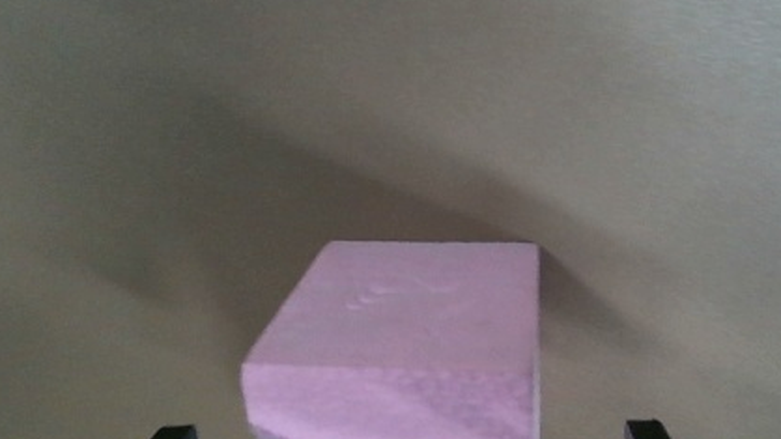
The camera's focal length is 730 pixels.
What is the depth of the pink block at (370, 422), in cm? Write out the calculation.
Real span ≈ 5.6 cm
Edges: (250, 421), (536, 424)
Span in pixels = √((536 − 250)² + (424 − 421)²) = 286 px
Distance from the camera = focal length × real span / span in pixels = 730 × 5.6 / 286 = 14.3 cm
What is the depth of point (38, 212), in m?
0.211
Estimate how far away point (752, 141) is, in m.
0.183
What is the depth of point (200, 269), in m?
0.210
